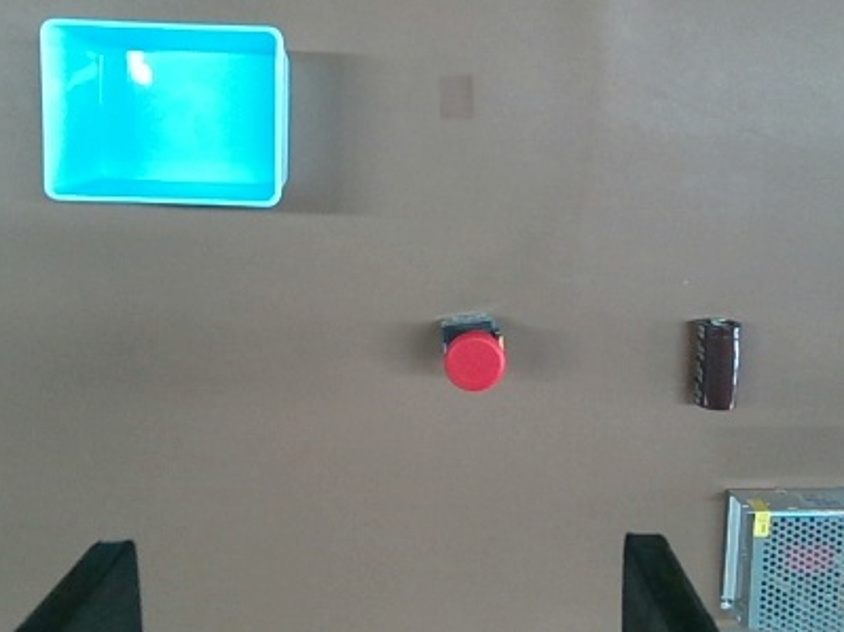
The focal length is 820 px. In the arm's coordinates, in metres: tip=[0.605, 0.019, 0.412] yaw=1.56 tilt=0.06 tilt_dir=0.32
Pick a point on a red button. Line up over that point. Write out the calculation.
Red button: pixel (476, 356)
Where the gripper would land: (413, 252)
Error right in the image ≈ 0.040 m
Error up in the image ≈ -0.056 m
Image right, in the arm's axes = (cos(yaw), sin(yaw)) = (cos(1.56), sin(1.56)) = (0.011, 1.000)
Image up, in the arm's axes = (-sin(yaw), cos(yaw)) = (-1.000, 0.011)
Move = error right × image right + error up × image up = 0.040 × (0.011, 1.000) + (-0.056) × (-1.000, 0.011) = (0.056, 0.039) m
Target = tip + move = (0.605, 0.019) + (0.056, 0.039) = (0.661, 0.058) m
Distance to move = √(0.056² + 0.039²) = 0.068 m
Lined up before the move (within 0.02 m)? 0.068 ≥ 0.02, so no
